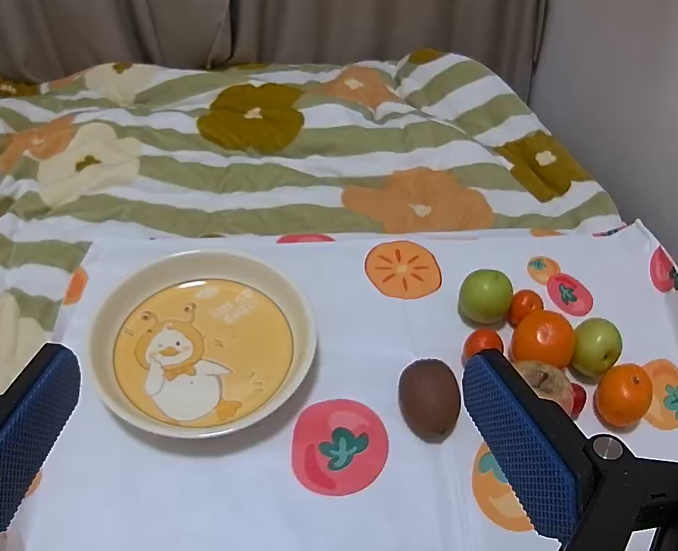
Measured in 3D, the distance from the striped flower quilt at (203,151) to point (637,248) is 33.7 inches.
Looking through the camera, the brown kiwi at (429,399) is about 13.4 inches away.
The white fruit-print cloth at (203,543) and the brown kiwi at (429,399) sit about 7.9 inches from each other.
